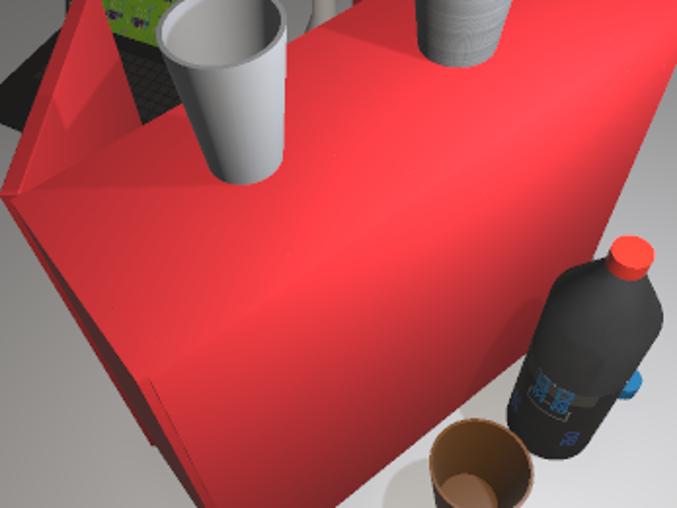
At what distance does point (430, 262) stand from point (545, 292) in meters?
0.276

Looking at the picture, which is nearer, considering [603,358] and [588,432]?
[603,358]

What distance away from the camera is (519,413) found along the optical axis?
77.7cm

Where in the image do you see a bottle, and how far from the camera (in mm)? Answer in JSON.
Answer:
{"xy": [586, 350], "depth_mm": 621}

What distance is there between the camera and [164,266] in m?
0.424

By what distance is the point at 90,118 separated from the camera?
1.907 ft

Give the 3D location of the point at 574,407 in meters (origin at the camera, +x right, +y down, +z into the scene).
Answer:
(0.210, 0.137, 0.699)

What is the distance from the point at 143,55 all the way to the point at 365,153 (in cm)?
82.5

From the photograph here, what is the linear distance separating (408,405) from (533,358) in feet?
0.395

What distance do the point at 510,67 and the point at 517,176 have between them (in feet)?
0.241

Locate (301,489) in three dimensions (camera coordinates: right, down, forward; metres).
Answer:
(-0.033, 0.207, 0.665)

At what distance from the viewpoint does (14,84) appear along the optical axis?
115.1cm

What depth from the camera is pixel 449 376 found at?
73.5cm

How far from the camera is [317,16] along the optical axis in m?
0.954

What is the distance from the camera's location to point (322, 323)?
1.555 ft

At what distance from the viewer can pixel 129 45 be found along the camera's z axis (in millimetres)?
1195
